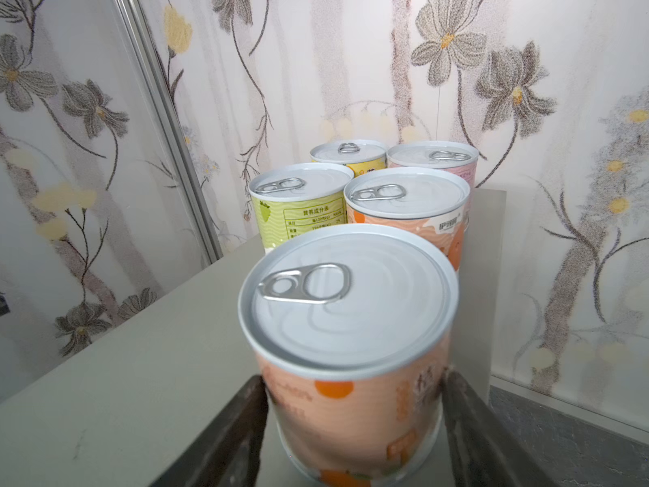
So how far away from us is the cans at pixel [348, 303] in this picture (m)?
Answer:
0.088 m.
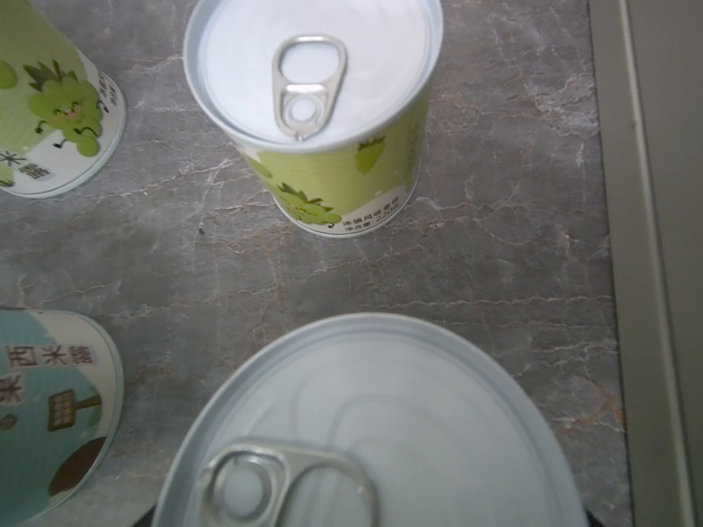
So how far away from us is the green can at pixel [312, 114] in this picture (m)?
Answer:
0.080 m.
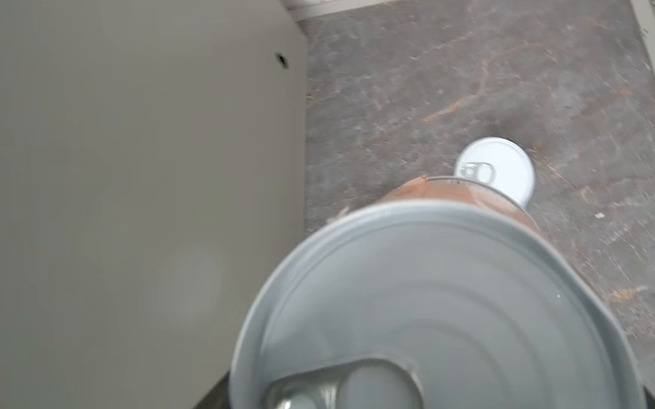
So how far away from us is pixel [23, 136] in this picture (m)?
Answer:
0.218 m.
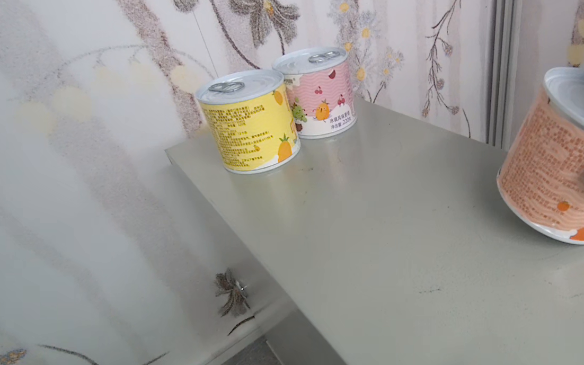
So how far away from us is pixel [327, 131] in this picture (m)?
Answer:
0.367 m.
